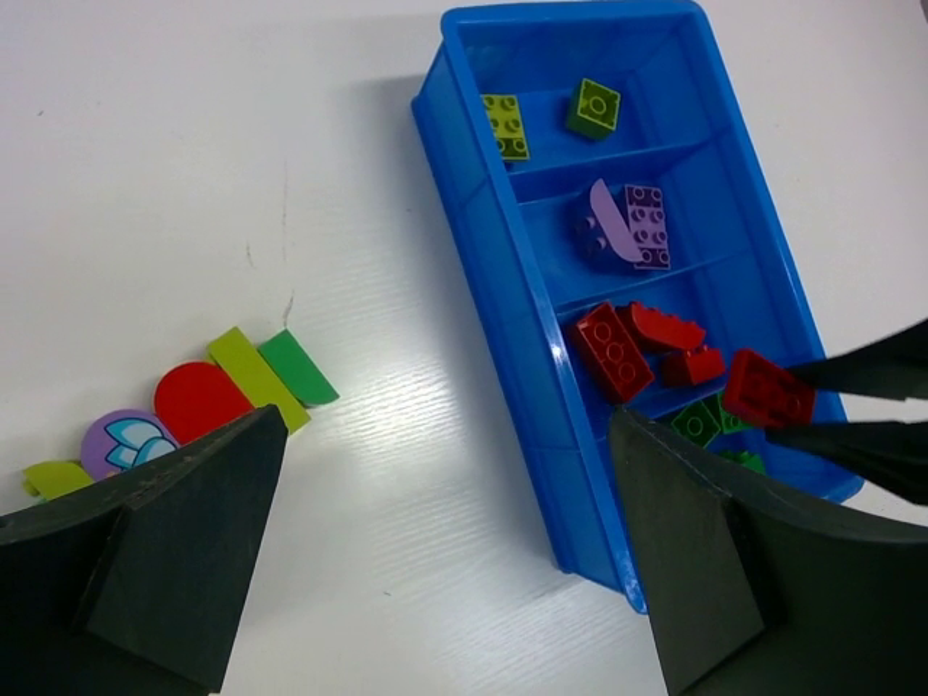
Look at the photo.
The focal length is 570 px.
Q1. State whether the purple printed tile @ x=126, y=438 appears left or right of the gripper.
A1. Compared with the jaws, the purple printed tile @ x=126, y=438 is off to the left.

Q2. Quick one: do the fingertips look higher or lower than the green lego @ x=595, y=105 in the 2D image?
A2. In the 2D image, the fingertips appear lower than the green lego @ x=595, y=105.

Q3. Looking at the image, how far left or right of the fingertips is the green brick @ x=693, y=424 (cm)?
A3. Taken left-right from the claw, the green brick @ x=693, y=424 is located 16.8cm to the right.

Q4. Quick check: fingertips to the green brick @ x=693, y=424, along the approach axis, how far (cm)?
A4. The gripper's remaining advance to be level with the green brick @ x=693, y=424 is 13.6cm.

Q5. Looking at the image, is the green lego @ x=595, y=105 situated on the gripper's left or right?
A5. Relative to the gripper, the green lego @ x=595, y=105 is on the right.

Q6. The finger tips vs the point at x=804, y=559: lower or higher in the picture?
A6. In the picture, the finger tips appear higher than the point at x=804, y=559.

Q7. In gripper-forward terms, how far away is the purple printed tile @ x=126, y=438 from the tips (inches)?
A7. Measured along the approach axis, the fingertips are short of the purple printed tile @ x=126, y=438 by 2.4in.

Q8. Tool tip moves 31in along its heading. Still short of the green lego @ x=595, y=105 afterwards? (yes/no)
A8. No.

